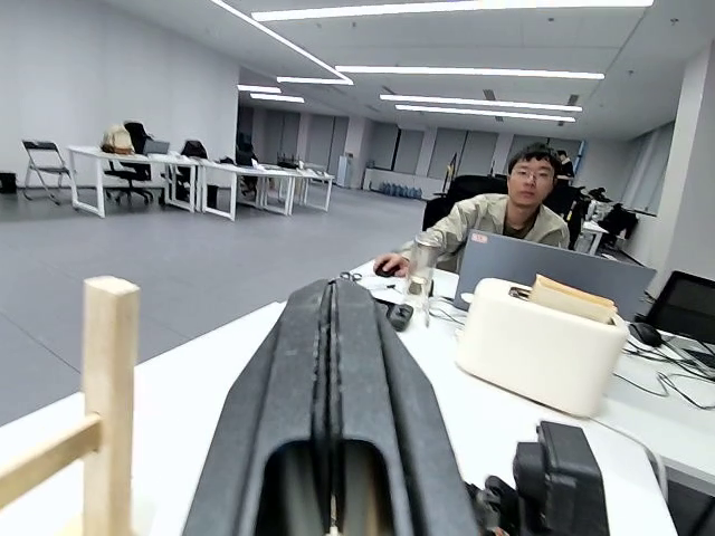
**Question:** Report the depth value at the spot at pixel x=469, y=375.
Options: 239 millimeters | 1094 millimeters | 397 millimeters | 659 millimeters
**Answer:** 659 millimeters

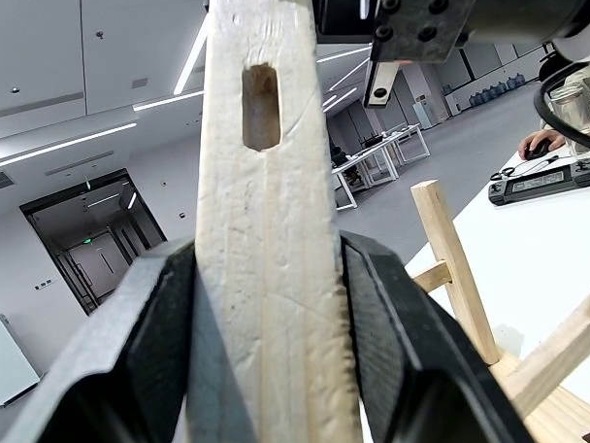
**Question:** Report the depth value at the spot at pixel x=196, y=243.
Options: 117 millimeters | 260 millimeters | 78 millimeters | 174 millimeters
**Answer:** 78 millimeters

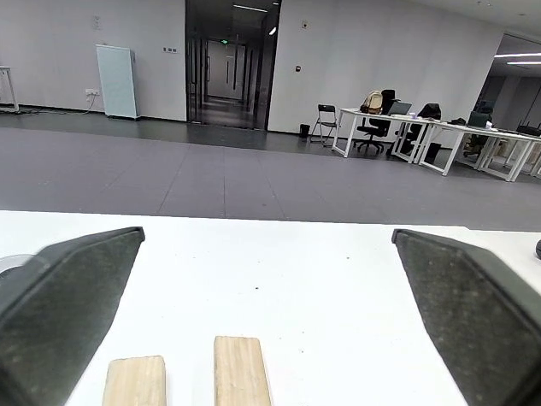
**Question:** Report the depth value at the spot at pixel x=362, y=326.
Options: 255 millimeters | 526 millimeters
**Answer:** 255 millimeters

